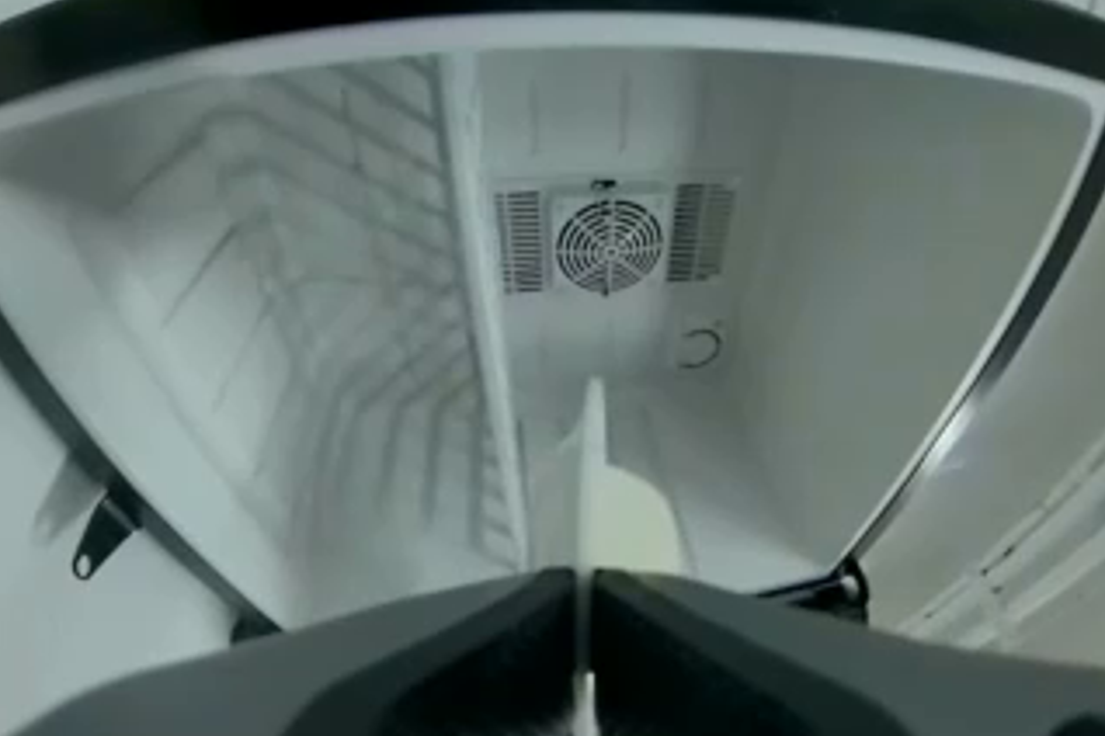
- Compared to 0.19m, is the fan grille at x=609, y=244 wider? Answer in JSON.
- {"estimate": false}
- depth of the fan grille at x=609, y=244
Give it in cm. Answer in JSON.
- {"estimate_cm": 38.1}
